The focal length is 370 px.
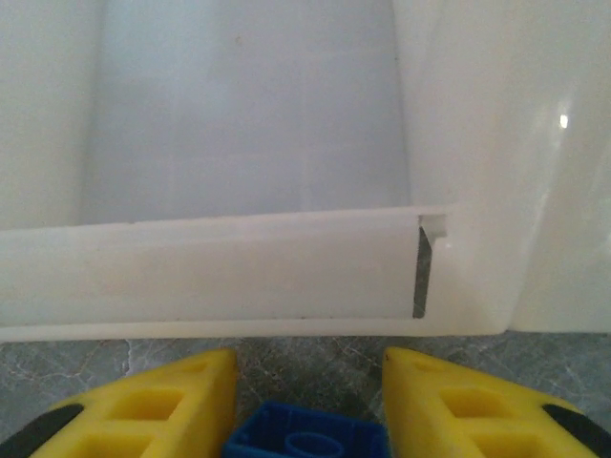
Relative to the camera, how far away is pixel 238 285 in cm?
6.6

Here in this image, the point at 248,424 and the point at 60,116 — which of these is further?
the point at 60,116

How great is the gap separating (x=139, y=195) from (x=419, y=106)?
0.282 ft

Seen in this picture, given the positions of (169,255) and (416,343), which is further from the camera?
(416,343)

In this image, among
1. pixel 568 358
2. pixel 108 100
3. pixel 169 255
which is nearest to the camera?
pixel 169 255

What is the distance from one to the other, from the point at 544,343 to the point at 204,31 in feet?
0.446

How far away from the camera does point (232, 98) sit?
11.6 cm

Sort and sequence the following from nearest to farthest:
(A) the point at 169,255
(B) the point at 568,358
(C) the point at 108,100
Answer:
(A) the point at 169,255
(B) the point at 568,358
(C) the point at 108,100

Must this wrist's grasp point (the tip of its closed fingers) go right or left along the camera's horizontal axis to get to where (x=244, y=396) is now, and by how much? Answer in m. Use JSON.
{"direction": "left", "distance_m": 0.018}

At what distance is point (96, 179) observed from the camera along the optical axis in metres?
0.116

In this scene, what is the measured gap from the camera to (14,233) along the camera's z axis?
0.067 metres

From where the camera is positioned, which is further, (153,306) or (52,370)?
(52,370)

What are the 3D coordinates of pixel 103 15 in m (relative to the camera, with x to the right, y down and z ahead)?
(-0.072, -0.074, 0.129)

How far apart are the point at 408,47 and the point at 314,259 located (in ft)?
0.253

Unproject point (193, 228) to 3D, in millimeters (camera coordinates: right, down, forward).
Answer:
(-19, 0, 62)

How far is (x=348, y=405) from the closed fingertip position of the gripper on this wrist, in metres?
0.015

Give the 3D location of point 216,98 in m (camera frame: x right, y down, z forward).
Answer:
(-0.029, -0.040, 0.117)

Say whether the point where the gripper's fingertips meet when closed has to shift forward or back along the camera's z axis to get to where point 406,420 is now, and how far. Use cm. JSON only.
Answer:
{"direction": "back", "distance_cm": 2.0}

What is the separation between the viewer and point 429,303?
6.4 cm

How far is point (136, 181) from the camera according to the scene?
11.5 centimetres

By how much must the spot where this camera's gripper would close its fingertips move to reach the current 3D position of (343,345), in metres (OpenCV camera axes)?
(0.009, -0.003, 0.005)

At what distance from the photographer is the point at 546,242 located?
5.1 cm

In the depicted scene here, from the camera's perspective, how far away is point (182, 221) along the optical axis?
6.4 cm

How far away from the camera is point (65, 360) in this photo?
10.9cm
